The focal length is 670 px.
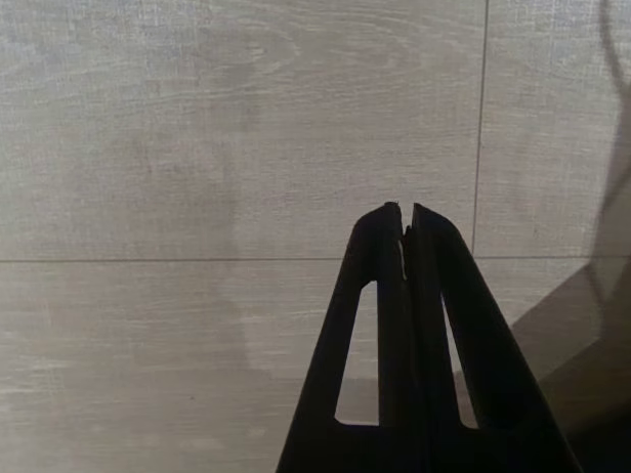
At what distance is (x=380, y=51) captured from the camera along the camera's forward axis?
1.356 ft

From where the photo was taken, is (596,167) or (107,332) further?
(107,332)

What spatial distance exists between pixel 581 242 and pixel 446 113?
13.2 cm

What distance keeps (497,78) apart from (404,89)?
0.192ft

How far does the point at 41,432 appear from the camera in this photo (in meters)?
0.54

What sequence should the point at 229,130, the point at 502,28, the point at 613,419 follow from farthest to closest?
the point at 613,419
the point at 229,130
the point at 502,28

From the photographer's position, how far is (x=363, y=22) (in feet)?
1.34

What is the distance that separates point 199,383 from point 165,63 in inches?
9.29

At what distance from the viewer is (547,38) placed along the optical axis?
0.40 m

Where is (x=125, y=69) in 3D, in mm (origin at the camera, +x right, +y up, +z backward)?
(-119, 105, -428)

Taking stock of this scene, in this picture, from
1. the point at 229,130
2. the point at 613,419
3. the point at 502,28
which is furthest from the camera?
the point at 613,419

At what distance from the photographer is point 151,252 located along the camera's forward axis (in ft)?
1.55

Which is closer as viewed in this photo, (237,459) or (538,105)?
(538,105)

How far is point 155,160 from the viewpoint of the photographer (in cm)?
44.8

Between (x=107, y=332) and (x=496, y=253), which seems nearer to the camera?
(x=496, y=253)

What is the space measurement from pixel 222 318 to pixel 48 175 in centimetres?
15.4

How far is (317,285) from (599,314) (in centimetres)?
20.4

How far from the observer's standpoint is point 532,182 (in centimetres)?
43.7

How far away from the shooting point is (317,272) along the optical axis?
0.47 m

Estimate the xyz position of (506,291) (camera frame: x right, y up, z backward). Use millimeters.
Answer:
(136, -39, -466)

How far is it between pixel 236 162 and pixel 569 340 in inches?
10.64

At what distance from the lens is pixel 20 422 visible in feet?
1.76

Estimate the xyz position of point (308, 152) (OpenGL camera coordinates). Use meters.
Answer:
(-0.003, 0.055, -0.439)
